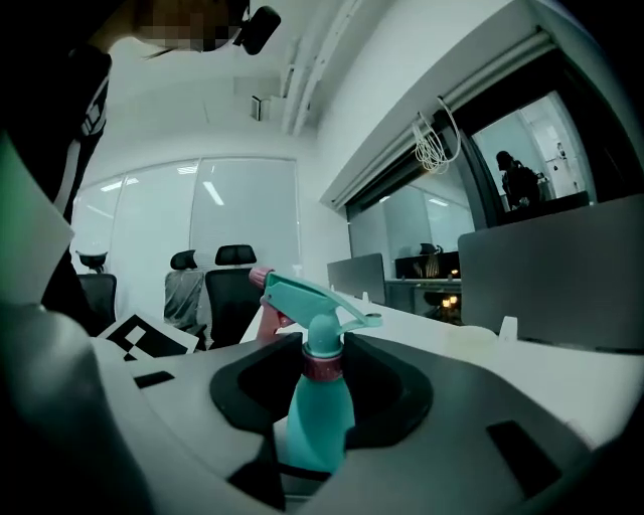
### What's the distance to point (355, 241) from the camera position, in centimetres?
Point (355, 241) sits about 174.5 cm away.

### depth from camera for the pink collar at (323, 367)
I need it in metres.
Roughly 0.089 m.

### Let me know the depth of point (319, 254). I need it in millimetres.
About 1659 mm from the camera.

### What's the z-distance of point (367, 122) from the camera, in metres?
Roughly 0.756 m from the viewpoint.

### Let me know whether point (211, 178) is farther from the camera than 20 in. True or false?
true

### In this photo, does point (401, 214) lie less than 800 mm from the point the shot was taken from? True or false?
false

